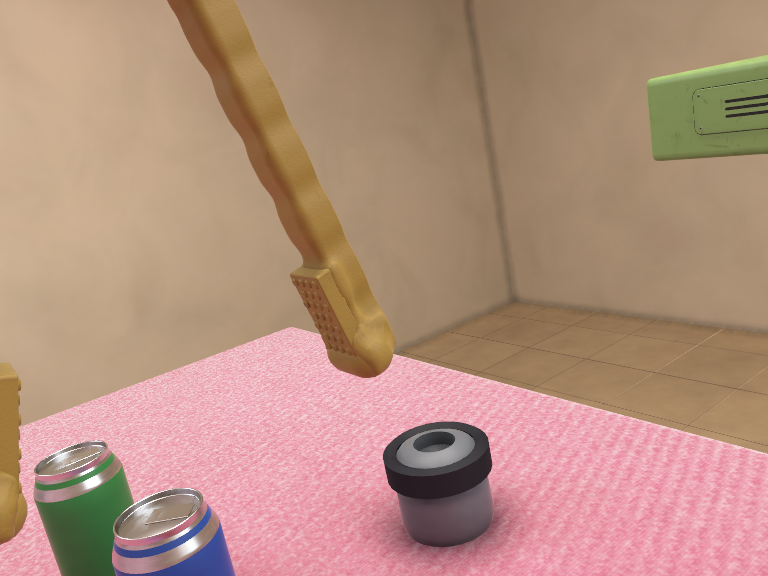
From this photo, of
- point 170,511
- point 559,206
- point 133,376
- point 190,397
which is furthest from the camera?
point 559,206

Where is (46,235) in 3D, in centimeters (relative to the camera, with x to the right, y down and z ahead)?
(-114.9, -17.9, 224.1)

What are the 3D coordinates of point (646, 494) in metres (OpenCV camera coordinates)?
(0.194, 0.153, 0.487)

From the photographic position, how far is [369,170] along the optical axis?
2.988 m

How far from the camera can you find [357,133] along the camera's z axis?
293.5cm

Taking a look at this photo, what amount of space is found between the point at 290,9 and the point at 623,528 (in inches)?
104.57

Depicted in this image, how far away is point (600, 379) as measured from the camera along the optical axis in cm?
243.4

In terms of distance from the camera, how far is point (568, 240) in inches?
125.21

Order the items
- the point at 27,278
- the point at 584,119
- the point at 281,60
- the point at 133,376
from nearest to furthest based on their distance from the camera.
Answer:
the point at 27,278 → the point at 133,376 → the point at 281,60 → the point at 584,119

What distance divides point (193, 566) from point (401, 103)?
114.39 inches

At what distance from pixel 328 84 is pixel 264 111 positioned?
9.113 ft

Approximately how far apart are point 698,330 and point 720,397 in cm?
63.7

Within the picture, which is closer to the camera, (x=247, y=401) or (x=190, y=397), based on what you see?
(x=247, y=401)

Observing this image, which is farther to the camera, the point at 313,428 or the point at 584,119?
the point at 584,119

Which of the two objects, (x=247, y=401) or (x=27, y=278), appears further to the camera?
(x=27, y=278)

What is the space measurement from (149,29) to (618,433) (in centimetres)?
234.6

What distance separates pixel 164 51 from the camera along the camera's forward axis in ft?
7.943

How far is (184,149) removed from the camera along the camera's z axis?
2492 mm

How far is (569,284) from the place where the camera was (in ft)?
10.681

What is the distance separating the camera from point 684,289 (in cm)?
276.5

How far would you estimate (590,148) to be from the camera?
115.38 inches

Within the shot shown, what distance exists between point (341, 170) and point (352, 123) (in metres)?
0.217

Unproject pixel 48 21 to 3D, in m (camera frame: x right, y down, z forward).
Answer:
(-1.119, -0.889, 2.195)
